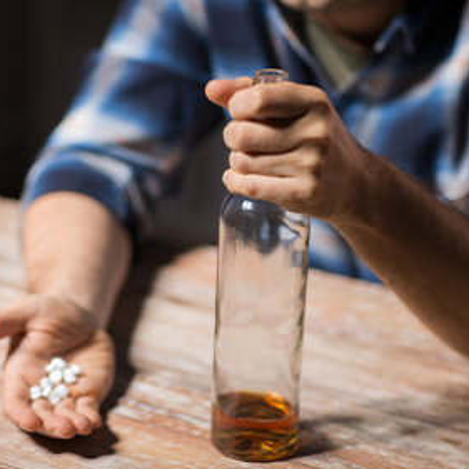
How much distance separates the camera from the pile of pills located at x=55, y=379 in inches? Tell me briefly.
I'd say 37.4 inches.
